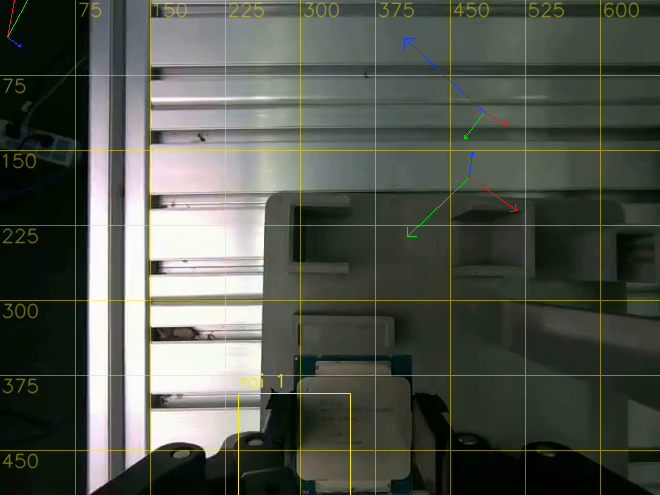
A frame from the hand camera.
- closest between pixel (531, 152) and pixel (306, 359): pixel (306, 359)
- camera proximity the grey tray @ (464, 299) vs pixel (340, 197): pixel (340, 197)
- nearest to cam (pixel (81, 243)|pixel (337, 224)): pixel (337, 224)
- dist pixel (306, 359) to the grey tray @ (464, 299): 5.0 inches
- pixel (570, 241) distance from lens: 9.3 inches
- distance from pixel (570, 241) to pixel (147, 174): 10.0 inches
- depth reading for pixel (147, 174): 9.8 inches
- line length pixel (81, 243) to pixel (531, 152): 42.7 inches
